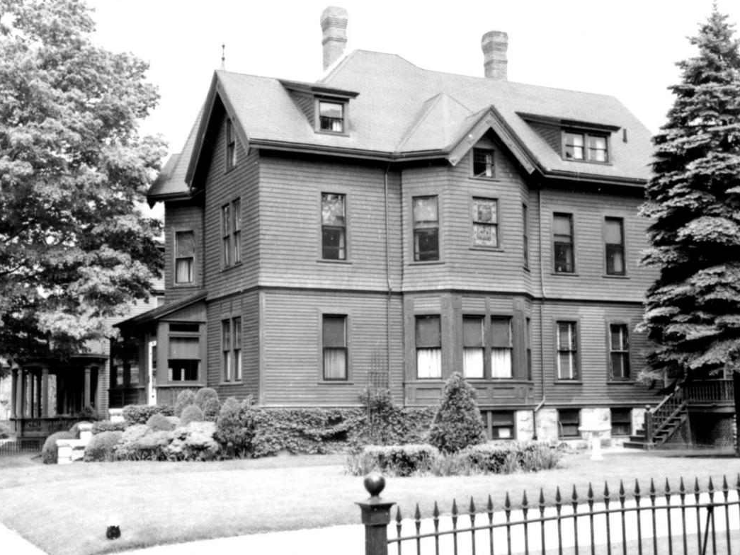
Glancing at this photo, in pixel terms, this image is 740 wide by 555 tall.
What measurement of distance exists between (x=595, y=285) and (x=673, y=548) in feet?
70.7

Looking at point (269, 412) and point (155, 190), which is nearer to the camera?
point (269, 412)

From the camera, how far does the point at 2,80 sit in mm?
28233

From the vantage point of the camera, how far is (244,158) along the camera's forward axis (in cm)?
2820

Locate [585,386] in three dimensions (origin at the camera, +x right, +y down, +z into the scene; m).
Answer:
(6.80, 3.44, 31.33)

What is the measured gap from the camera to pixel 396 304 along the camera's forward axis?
2837 centimetres

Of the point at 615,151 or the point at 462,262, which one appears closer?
the point at 462,262

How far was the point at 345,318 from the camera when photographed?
27.9m

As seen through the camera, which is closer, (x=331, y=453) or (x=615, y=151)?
(x=331, y=453)

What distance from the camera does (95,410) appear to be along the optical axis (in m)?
40.8

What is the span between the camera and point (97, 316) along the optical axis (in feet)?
97.9

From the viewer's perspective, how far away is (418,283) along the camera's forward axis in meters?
28.2

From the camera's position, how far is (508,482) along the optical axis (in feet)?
55.5

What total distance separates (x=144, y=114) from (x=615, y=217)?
52.2ft

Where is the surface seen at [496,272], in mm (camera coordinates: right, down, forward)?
(3634, -153, 28693)

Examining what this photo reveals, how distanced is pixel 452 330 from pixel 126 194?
38.3 feet

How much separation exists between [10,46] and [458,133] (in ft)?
43.1

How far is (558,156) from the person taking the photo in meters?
31.9

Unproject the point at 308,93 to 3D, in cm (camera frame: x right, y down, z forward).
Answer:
(-178, -530, 2867)

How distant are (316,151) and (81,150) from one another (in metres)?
7.70

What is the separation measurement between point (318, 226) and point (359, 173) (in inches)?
80.8
